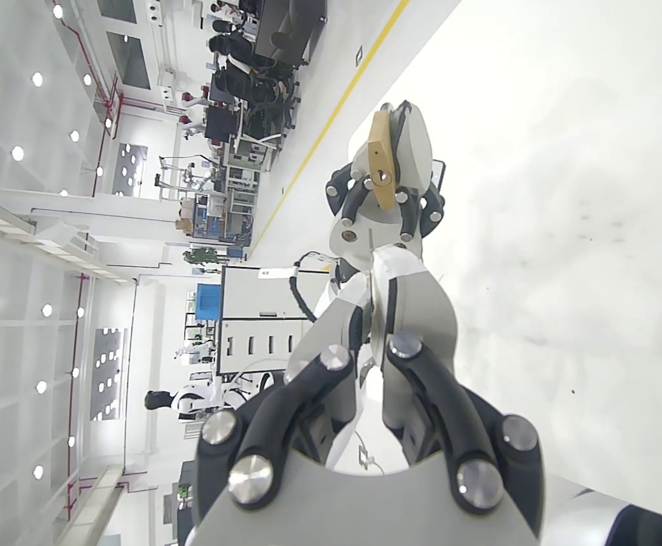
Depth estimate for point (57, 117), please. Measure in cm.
448.9 cm
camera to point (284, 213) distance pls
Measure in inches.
180.3 in
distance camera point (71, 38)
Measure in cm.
450.0 cm
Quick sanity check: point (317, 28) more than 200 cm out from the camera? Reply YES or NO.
YES
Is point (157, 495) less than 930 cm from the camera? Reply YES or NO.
YES
